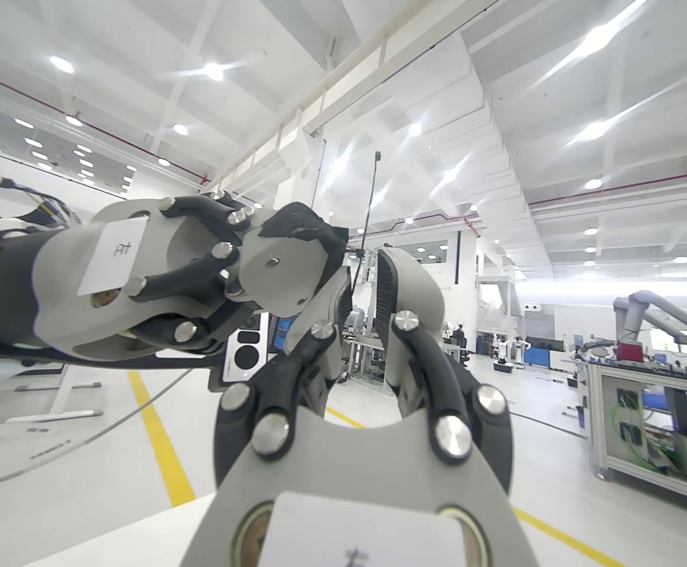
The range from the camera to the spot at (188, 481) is 1.36m.
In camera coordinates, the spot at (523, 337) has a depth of 6.07m.
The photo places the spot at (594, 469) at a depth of 2.12m.
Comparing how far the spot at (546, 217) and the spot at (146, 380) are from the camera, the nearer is the spot at (146, 380).
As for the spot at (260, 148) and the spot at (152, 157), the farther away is the spot at (152, 157).
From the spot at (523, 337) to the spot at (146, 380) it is 7.32m.
